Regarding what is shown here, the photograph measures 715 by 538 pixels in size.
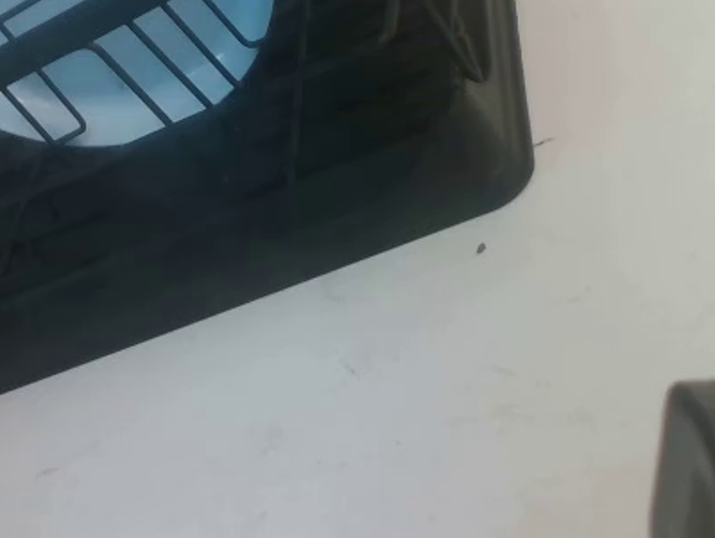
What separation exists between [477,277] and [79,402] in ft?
0.411

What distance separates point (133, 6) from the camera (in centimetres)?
25.4

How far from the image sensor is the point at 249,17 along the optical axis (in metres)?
0.324

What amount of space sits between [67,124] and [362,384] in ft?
0.477

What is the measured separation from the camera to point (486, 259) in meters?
0.264

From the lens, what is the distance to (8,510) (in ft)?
0.971

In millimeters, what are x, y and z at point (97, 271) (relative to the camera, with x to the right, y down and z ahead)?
(-74, 1, 306)

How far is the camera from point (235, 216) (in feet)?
0.939

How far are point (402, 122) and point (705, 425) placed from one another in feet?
0.595

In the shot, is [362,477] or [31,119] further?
[31,119]

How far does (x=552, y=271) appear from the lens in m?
0.250

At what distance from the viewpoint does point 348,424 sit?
252mm

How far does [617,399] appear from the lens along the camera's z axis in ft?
0.717

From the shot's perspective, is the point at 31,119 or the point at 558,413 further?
the point at 31,119

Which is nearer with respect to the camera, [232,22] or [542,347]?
[542,347]

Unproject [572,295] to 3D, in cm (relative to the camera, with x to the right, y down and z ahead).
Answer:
(4.8, 0.6, 24.2)

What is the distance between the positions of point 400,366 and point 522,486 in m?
0.049

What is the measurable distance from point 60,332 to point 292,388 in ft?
0.292

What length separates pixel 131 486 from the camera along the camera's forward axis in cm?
27.6

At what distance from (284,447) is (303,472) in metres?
0.011

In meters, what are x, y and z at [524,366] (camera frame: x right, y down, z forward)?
(0.036, 0.021, 0.237)
